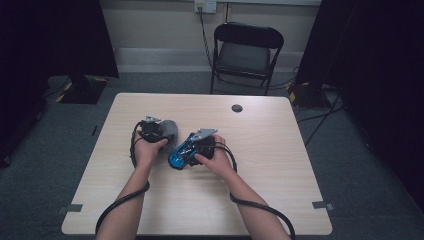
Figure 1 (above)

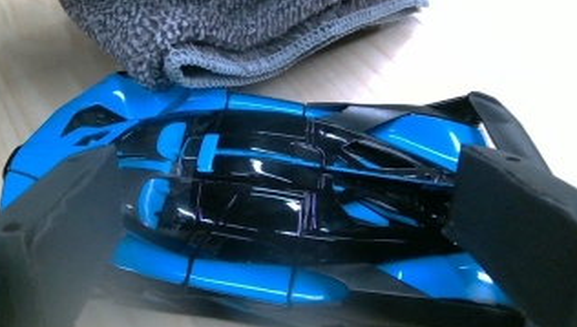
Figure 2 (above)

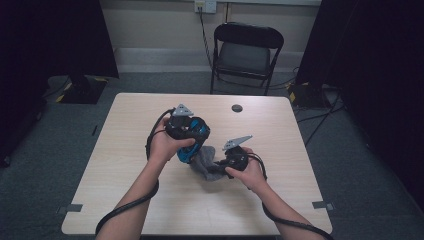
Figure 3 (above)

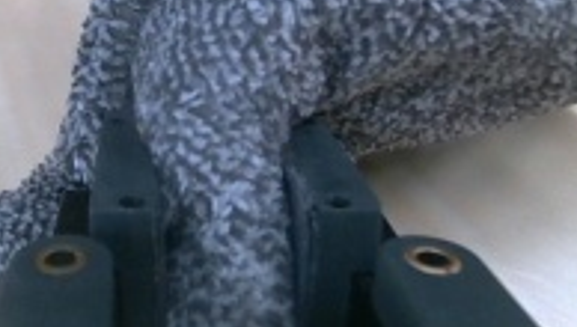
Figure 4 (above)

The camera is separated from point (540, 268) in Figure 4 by 0.14 metres.
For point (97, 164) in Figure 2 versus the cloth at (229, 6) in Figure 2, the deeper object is the cloth at (229, 6) in Figure 2.
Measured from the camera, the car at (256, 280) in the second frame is 0.09 metres away.
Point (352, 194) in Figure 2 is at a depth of 0.10 metres.
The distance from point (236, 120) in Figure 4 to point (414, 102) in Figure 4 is 0.03 metres.
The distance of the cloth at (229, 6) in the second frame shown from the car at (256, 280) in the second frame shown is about 0.09 metres.
